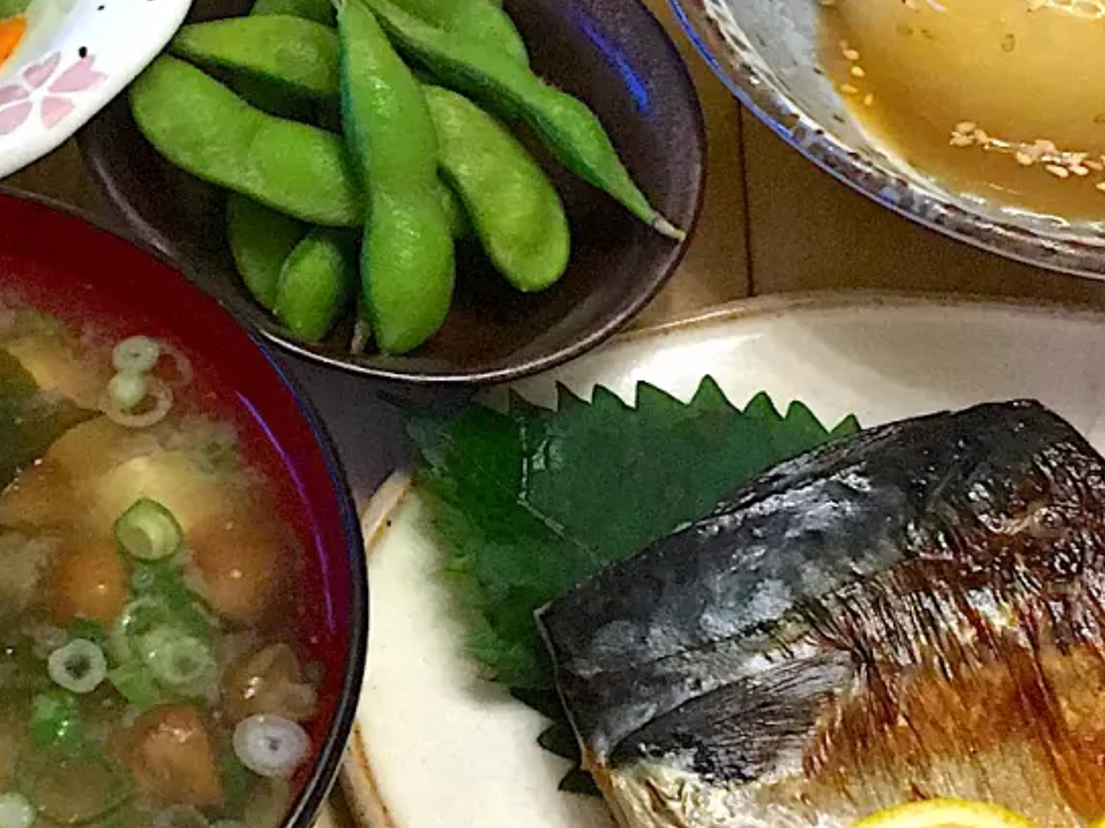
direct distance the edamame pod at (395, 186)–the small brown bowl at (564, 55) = 4.3 centimeters
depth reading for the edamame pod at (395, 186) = 35.4 centimeters
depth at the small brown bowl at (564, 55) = 38.3 centimeters
